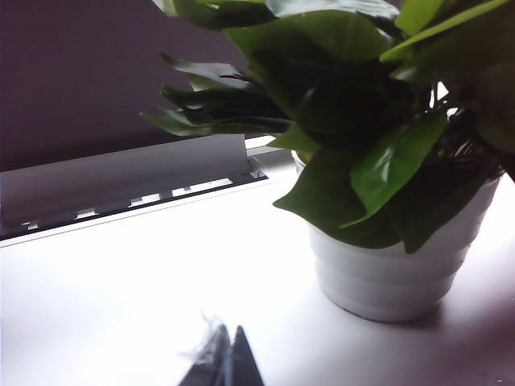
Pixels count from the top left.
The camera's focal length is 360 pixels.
[request] Is the pot located at (387,285) left or right of the robot hand?
[reply] right
[request] Along the approach axis only, how far from the fingertips to the pot located at (387,285)?
[reply] roughly 14.9 cm
